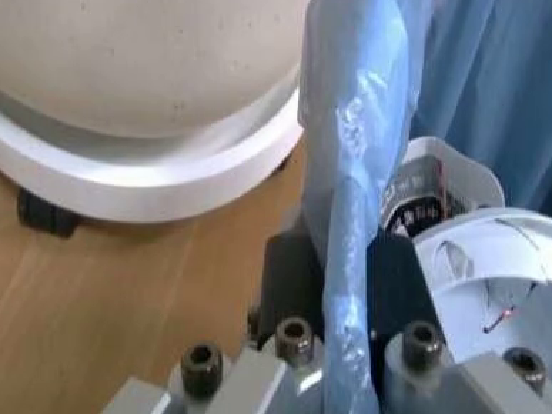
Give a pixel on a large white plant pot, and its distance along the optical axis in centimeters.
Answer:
(126, 6), 27.4 centimeters

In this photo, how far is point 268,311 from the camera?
106 mm

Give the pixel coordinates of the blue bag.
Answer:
(347, 307)

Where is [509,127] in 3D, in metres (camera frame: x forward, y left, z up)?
(0.214, -0.110, 0.028)

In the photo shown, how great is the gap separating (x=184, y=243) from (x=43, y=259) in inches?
5.55

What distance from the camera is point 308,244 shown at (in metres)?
0.123

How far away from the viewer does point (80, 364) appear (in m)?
0.447

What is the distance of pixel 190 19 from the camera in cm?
29.1

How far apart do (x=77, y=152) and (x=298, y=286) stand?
1.140ft

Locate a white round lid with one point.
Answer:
(525,307)

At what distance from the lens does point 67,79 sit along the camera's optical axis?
31.1cm

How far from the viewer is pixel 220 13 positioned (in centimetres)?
29.6

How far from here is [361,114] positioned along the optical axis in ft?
0.370

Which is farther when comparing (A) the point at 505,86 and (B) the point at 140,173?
(B) the point at 140,173

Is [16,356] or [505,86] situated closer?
[505,86]

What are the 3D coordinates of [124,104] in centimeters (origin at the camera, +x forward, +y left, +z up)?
(33.3, 10.7, 5.4)

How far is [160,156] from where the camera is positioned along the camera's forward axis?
16.68 inches

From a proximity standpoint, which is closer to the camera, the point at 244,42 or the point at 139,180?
the point at 244,42

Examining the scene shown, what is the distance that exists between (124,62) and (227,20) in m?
0.069

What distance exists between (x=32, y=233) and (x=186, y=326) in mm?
174
